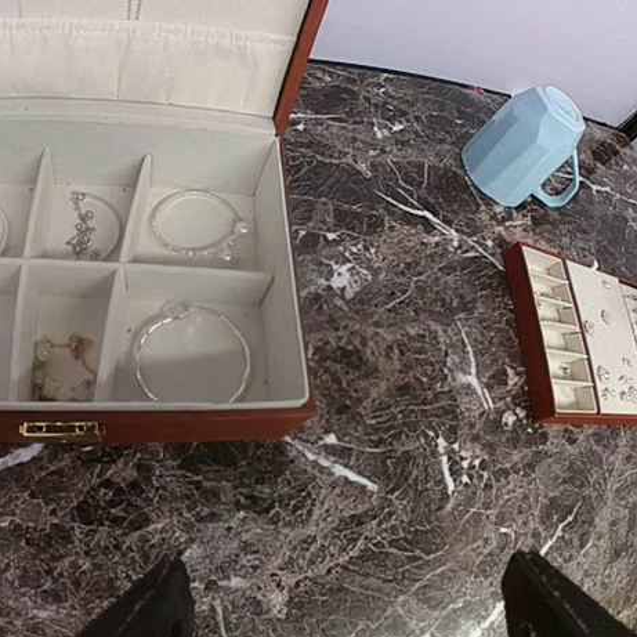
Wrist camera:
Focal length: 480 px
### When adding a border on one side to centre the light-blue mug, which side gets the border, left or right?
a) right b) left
a

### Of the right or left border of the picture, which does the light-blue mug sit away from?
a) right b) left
b

